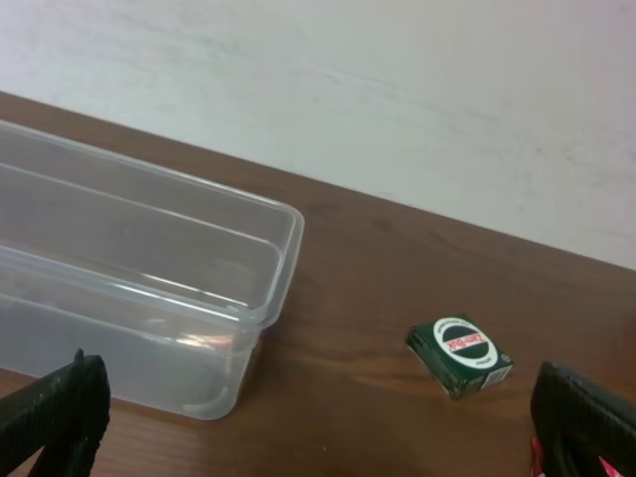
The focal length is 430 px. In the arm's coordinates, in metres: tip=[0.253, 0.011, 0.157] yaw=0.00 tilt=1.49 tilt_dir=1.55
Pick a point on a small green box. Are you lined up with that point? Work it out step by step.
Small green box: at (465, 362)
Spot straight below the gripper: below the image
Error right in the image ≈ 0.148 m
Error up in the image ≈ 0.180 m
Image right, in the arm's axes = (cos(yaw), sin(yaw)) = (cos(0.00), sin(0.00)) = (1.000, 0.000)
Image up, in the arm's axes = (-sin(yaw), cos(yaw)) = (0.000, 1.000)
Move = error right × image right + error up × image up = 0.148 × (1.000, 0.000) + 0.180 × (0.000, 1.000) = (0.148, 0.180) m
New position = tip + move = (0.253, 0.011) + (0.148, 0.180) = (0.401, 0.191) m
Distance to move = √(0.148² + 0.180²) = 0.233 m
Lined up (within 0.02 m)? 0.233 ≥ 0.02, so no
